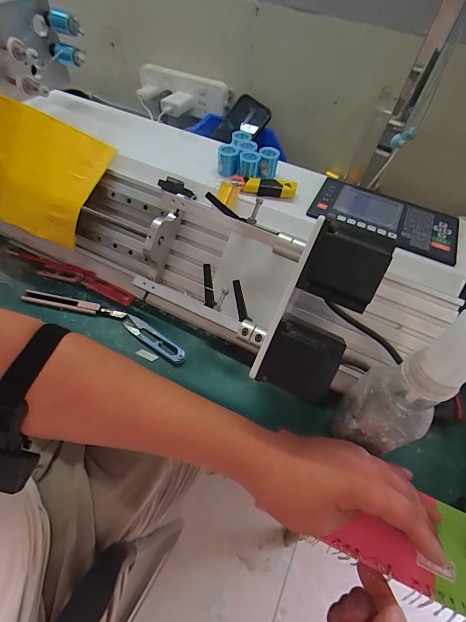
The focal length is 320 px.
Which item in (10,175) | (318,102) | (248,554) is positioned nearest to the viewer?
(10,175)

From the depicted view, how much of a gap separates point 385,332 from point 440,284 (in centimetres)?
7.4

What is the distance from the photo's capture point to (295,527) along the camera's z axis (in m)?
0.25

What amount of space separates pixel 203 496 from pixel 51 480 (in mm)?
598

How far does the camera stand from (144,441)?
0.27m

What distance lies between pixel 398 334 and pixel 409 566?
210 millimetres

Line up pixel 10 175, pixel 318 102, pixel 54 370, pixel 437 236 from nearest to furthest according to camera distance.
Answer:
pixel 54 370 < pixel 437 236 < pixel 10 175 < pixel 318 102

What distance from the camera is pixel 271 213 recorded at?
0.38 metres

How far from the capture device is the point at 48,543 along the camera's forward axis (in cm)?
37.8

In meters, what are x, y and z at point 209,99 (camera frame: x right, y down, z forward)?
(-0.049, -0.445, 0.667)

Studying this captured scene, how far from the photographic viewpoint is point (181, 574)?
2.753ft

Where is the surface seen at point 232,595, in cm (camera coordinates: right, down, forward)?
(-0.2, 72.8, 81.1)

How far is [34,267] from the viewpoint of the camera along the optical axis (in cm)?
46.5

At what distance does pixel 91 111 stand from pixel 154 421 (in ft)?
1.65

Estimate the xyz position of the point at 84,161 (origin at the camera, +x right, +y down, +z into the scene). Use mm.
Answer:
(-186, -186, 394)

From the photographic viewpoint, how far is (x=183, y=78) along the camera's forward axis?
66.2 centimetres

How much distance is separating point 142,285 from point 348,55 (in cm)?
50.9

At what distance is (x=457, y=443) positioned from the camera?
0.36 m

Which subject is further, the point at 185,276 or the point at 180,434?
the point at 185,276

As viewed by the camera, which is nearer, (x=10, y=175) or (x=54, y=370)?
(x=54, y=370)

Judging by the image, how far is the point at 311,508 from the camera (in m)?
0.25

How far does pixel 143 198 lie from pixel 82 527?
414mm

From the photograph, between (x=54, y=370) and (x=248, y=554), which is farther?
(x=248, y=554)
